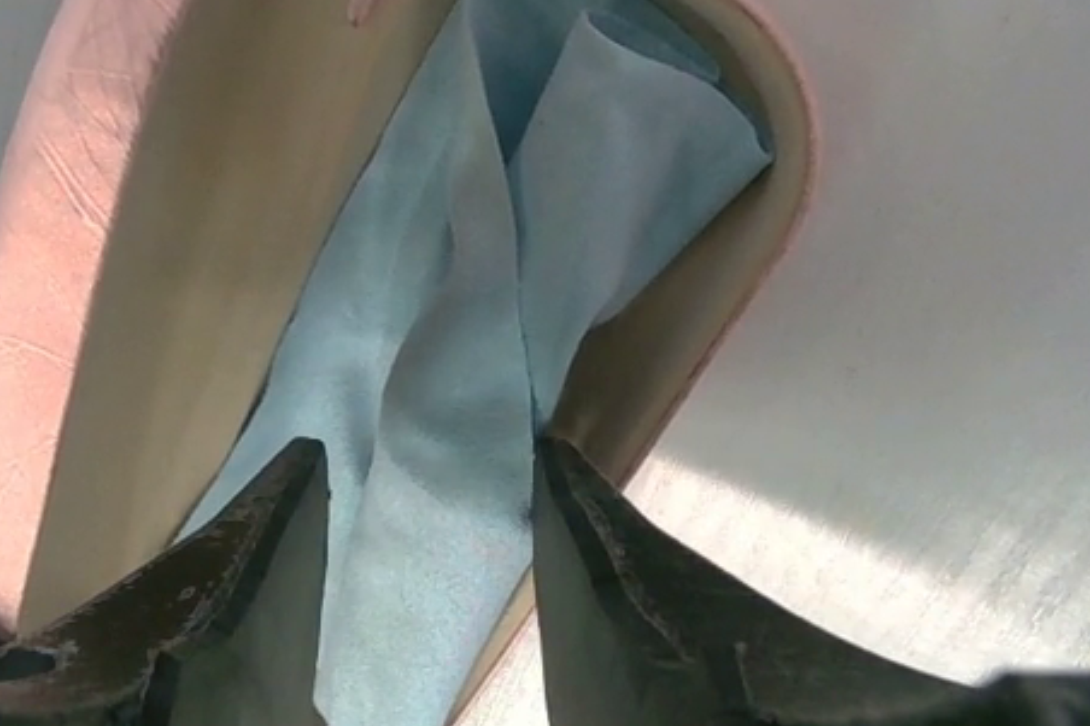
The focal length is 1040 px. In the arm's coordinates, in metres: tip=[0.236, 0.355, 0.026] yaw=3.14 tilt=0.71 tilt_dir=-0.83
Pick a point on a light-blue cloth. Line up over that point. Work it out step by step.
Light-blue cloth: pixel (570, 150)
Spot straight below the gripper: (428, 457)
Gap right in the picture: about 0.017 m
Gap up in the picture: about 0.045 m
Picture right, in the arm's axes = (cos(yaw), sin(yaw)) = (cos(3.14), sin(3.14)) = (-1.000, 0.002)
Picture up, in the arm's axes = (-sin(yaw), cos(yaw)) = (-0.002, -1.000)
Move = gap right * picture right + gap up * picture up = 0.017 * (-1.000, 0.002) + 0.045 * (-0.002, -1.000) = (-0.017, -0.045) m
Goal = tip + move = (0.236, 0.355) + (-0.017, -0.045) = (0.219, 0.310) m
Distance to move = sqrt((-0.017)^2 + (-0.045)^2) = 0.048 m
Lined up before moving (within 0.02 m)? 0.048 >= 0.02, so no
